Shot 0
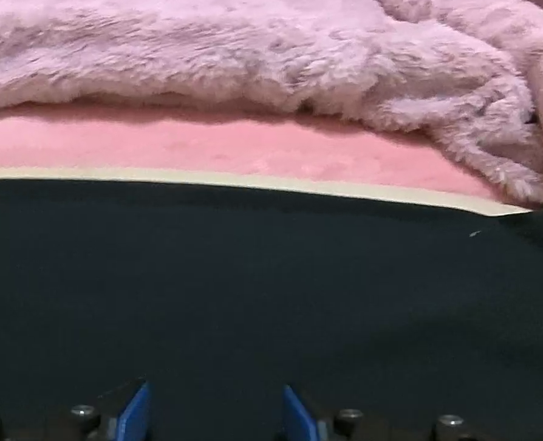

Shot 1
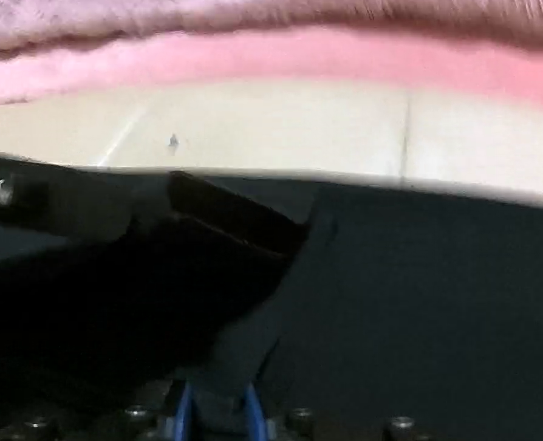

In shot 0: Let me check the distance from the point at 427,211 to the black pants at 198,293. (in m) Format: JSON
{"value_m": 0.190}
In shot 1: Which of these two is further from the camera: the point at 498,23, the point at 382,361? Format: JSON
{"value": "point at 498,23"}
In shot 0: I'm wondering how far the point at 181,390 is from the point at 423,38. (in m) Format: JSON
{"value_m": 0.400}
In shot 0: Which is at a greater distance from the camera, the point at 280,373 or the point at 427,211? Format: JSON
{"value": "point at 427,211"}
